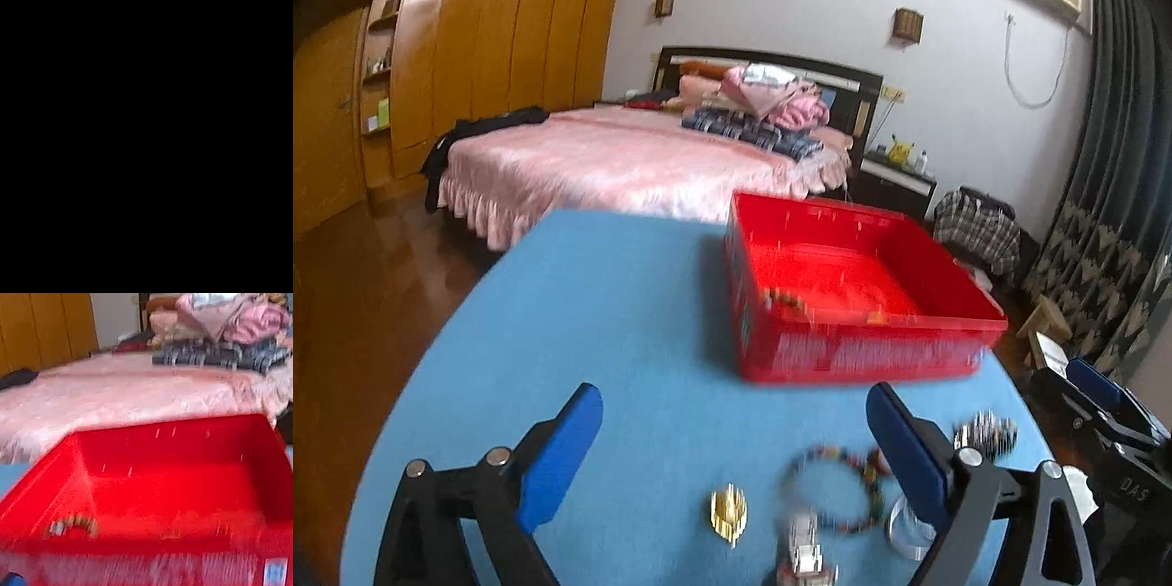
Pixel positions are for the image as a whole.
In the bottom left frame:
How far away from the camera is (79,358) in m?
3.687

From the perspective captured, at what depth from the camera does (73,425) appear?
2.784 feet

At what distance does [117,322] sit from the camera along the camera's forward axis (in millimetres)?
3466

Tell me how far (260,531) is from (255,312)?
4.103ft

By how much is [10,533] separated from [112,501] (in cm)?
13.2

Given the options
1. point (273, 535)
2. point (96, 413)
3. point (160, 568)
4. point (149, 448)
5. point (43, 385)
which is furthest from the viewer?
point (43, 385)

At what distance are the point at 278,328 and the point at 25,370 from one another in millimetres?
1428

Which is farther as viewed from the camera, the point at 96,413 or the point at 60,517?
the point at 96,413

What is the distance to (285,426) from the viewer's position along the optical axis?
139.7 centimetres

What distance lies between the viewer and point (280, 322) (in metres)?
1.313

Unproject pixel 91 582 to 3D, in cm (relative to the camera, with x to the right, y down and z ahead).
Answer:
(-4.0, 9.9, 21.9)

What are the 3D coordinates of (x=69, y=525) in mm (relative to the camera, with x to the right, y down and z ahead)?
(-79, 85, 328)

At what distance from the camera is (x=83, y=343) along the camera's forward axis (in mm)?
3685

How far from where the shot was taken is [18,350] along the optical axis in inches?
125.05

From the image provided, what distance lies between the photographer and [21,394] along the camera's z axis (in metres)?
1.500

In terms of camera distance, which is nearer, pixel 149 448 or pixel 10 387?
pixel 149 448

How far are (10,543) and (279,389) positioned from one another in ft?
4.380

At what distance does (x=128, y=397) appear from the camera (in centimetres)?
107.2

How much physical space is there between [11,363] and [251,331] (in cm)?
261.5

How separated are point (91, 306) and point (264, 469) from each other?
376.2cm

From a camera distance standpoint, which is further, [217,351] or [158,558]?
[217,351]

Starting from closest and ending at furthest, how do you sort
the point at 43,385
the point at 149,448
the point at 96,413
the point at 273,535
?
the point at 273,535, the point at 149,448, the point at 96,413, the point at 43,385

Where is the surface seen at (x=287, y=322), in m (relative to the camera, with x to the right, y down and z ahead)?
(0.615, -0.533, 1.353)
